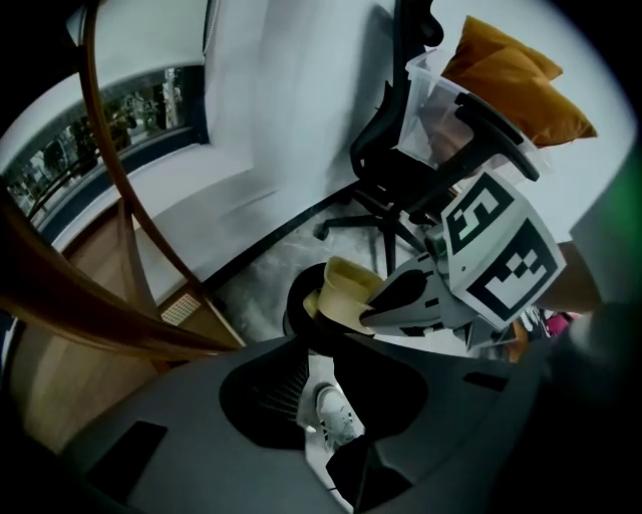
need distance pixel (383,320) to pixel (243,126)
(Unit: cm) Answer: 43.3 centimeters
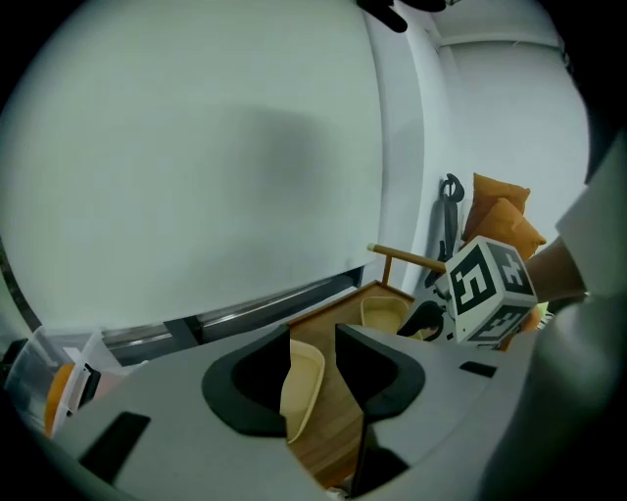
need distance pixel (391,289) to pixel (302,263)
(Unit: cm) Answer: 31.8 centimeters
